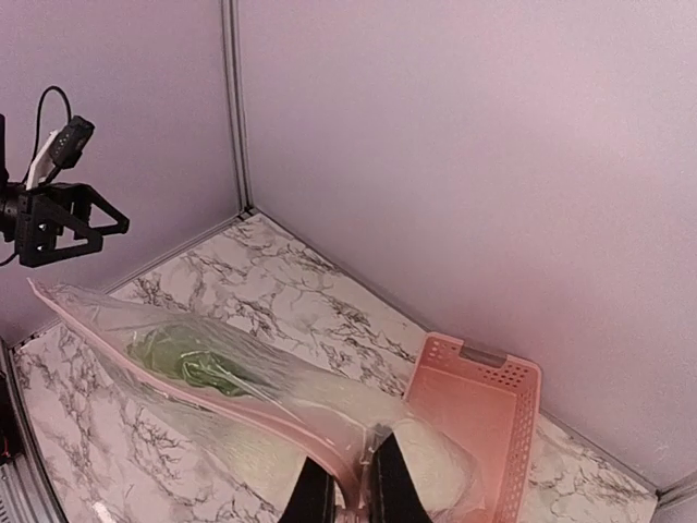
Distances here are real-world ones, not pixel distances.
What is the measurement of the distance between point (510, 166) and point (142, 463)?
0.693 m

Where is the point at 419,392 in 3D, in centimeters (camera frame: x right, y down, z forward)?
(13.5, 22.6, 59.6)

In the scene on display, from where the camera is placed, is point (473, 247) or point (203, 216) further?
point (203, 216)

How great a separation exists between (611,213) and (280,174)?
670 mm

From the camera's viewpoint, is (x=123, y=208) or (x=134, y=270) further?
(x=134, y=270)

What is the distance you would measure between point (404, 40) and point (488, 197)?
0.834ft

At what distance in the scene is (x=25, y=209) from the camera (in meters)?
0.268

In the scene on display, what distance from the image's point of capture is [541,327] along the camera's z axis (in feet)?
1.703

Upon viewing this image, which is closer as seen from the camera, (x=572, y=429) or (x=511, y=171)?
(x=511, y=171)

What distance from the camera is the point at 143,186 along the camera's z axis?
0.753m

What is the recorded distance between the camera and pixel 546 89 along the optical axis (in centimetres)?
36.7

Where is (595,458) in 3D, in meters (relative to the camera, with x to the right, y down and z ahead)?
(0.448, 0.350, 0.488)

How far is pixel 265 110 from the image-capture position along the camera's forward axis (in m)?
0.769

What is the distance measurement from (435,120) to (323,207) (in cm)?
33.5

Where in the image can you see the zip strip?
[271, 420]

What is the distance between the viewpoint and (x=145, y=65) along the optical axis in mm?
614

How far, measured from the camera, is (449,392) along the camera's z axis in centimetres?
59.5

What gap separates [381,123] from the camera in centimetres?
57.3
